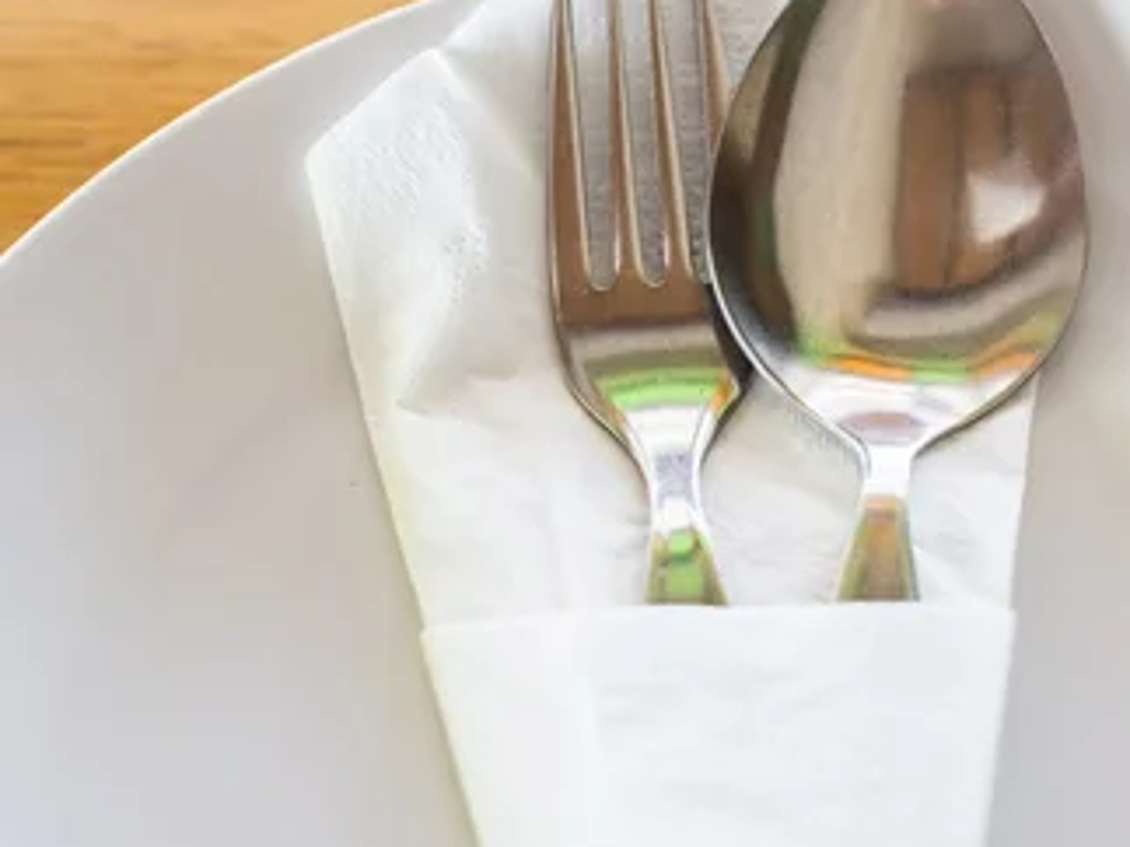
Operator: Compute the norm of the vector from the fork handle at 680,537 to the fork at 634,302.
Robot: 3.2cm
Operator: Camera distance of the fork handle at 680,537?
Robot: 35.9cm
